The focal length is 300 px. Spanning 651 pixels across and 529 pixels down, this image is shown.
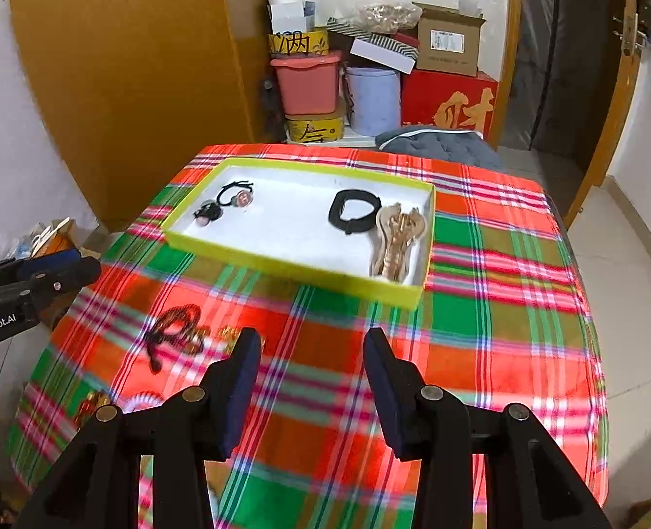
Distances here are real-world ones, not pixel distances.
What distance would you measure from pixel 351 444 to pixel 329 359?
7.1cm

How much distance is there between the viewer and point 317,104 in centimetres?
90.6

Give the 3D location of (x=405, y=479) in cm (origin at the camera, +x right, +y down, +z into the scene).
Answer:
(5.8, 15.0, 16.6)

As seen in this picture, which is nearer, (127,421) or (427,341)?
(127,421)

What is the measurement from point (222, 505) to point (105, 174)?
1.118 m

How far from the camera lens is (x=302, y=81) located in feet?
2.725

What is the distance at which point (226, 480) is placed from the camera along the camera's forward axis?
16.8 cm

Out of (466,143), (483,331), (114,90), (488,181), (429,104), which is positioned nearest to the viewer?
(483,331)

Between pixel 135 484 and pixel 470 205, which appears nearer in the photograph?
pixel 135 484

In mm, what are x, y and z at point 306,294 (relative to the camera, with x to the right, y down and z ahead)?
(-17, 27, 273)

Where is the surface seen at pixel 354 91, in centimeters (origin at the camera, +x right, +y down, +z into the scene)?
(10.5, -59.5, 91.3)

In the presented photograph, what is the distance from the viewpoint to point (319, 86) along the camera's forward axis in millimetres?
855

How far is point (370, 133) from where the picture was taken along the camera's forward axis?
1.012 meters

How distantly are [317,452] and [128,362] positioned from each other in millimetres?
189

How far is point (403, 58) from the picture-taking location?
30.79 inches

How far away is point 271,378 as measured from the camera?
8.76 inches

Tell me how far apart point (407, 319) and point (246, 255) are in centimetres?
15.7

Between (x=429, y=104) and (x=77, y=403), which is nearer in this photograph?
(x=77, y=403)

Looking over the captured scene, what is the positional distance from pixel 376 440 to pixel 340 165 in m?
0.341

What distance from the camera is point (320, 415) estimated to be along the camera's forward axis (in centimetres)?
20.2

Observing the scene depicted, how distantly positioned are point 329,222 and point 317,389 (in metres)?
0.182

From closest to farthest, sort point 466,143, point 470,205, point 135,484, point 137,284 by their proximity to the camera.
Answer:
point 135,484 < point 137,284 < point 470,205 < point 466,143

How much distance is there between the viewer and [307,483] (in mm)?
169
